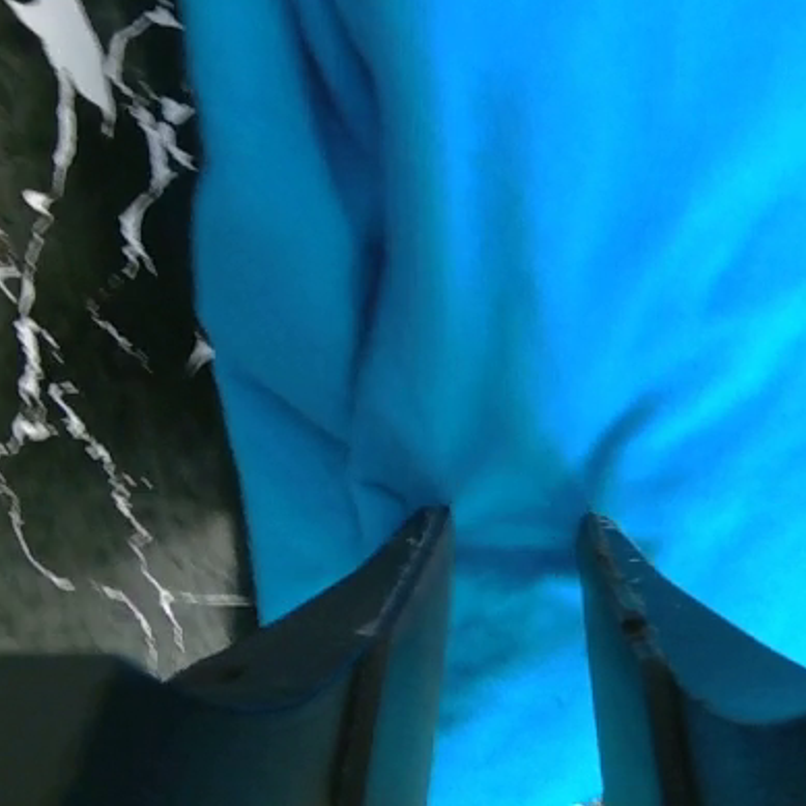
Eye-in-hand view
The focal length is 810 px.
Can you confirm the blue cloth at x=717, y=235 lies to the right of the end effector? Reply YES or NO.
YES.
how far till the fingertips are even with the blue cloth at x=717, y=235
Around 1.7 in forward.
